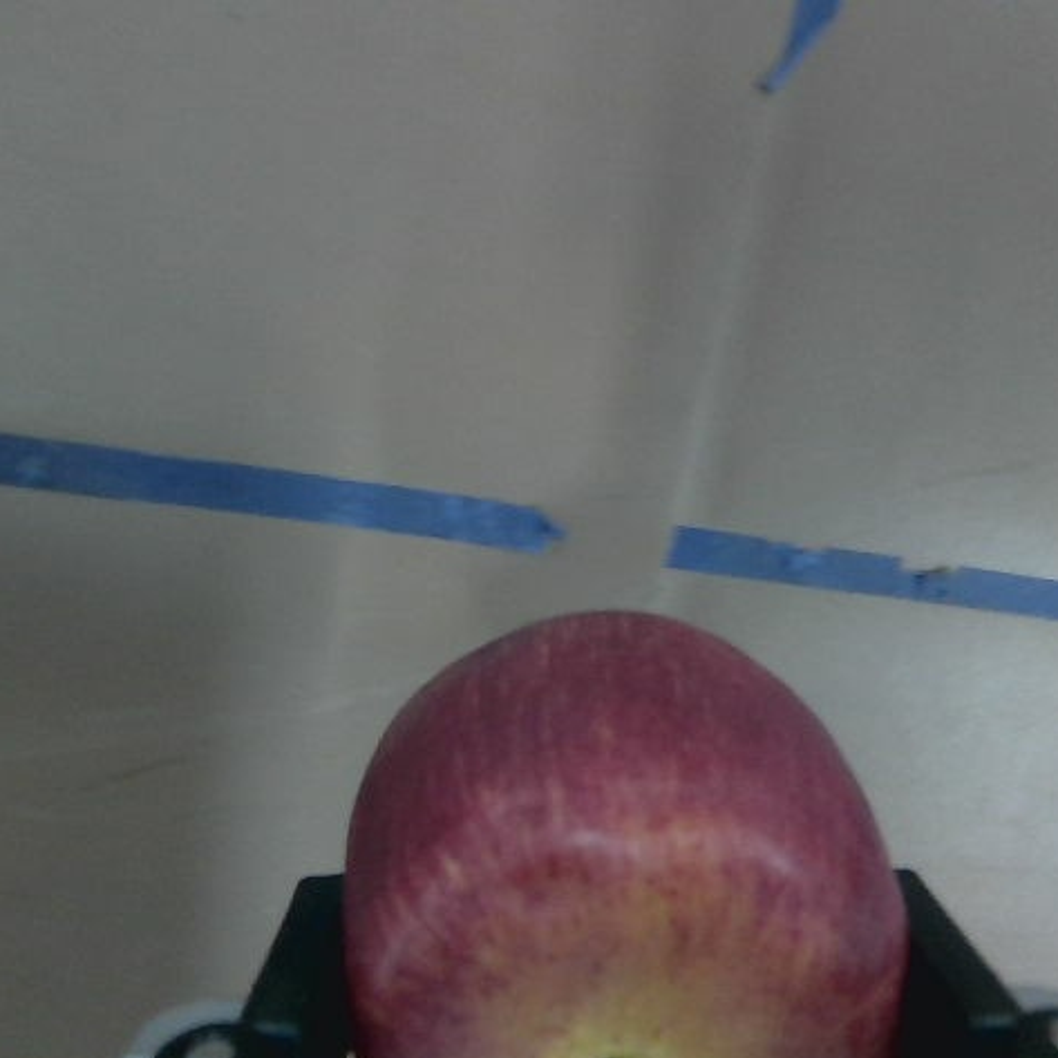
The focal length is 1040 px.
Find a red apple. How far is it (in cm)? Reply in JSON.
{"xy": [618, 866], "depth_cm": 11.0}
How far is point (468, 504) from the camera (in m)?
0.221
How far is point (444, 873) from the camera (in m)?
0.115
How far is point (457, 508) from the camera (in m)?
0.220
